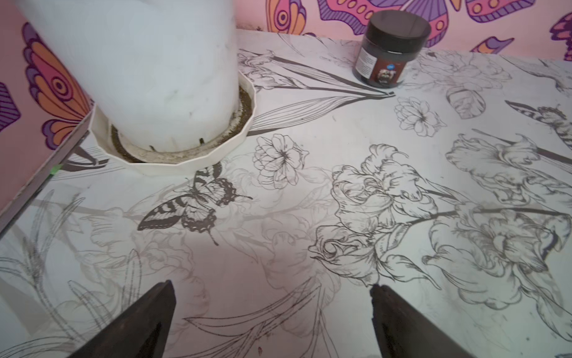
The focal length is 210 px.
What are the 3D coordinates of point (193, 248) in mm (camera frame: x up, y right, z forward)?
(-50, -71, 156)

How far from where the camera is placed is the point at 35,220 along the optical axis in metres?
0.16

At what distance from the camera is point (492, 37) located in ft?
1.19

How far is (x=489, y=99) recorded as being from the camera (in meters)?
0.29

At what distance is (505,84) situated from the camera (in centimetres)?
30.9

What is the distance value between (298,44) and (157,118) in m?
0.27

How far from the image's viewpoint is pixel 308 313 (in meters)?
0.14

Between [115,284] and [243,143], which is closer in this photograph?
[115,284]

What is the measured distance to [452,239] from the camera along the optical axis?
177mm

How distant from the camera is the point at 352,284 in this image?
0.15 m

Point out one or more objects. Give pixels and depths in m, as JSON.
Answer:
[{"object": "dark jar", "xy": [389, 49], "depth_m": 0.247}, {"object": "white potted plant", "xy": [139, 76], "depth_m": 0.133}]

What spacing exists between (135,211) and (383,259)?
0.666 ft

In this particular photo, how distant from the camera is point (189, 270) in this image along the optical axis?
0.15 metres

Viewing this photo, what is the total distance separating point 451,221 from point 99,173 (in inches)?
12.44

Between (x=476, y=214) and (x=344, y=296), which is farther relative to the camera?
(x=476, y=214)

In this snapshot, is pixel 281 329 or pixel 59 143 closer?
pixel 281 329

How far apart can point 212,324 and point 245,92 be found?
0.731ft

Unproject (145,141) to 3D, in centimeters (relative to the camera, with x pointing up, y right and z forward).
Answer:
(3.2, -12.8, 18.2)
